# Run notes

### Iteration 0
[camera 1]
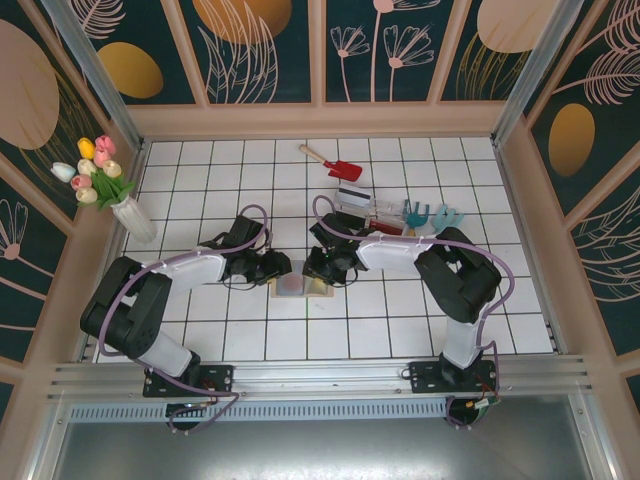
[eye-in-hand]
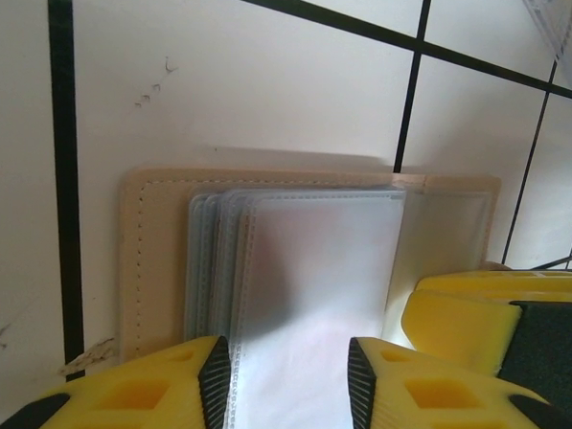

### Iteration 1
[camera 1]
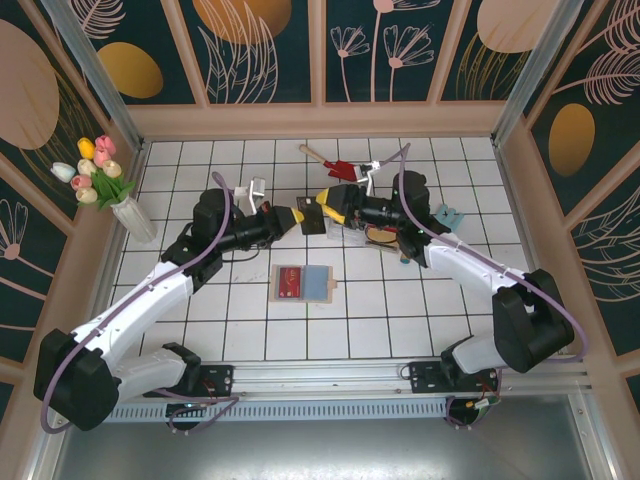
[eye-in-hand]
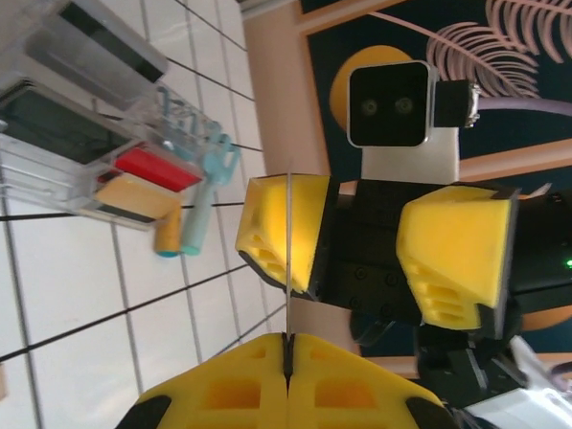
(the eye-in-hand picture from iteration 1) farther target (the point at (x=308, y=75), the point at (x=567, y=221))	The point at (x=308, y=75).
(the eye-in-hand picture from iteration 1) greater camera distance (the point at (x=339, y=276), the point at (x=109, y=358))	The point at (x=109, y=358).
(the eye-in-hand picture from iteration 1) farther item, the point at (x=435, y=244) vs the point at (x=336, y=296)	The point at (x=336, y=296).
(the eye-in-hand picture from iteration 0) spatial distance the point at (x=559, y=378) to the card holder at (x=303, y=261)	0.072 m.
